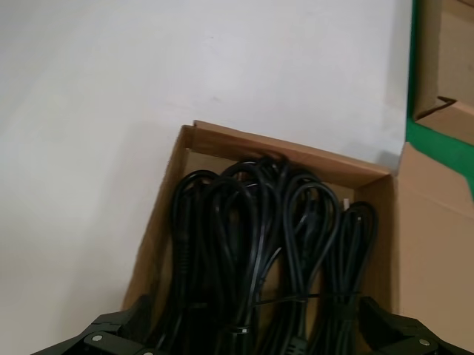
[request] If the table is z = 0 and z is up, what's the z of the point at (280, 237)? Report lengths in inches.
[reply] Its height is 1.5 inches.
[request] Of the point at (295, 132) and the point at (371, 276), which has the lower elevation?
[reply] The point at (295, 132) is lower.
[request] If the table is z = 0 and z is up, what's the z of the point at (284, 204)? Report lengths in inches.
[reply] It's 1.8 inches up.
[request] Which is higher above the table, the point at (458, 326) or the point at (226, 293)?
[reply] The point at (226, 293) is higher.
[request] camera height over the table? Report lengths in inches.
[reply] It's 10.0 inches up.
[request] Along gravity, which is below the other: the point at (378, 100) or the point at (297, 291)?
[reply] The point at (378, 100) is lower.
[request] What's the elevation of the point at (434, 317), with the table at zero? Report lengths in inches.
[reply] Its height is 1.3 inches.
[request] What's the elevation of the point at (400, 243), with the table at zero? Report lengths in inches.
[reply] It's 1.8 inches up.
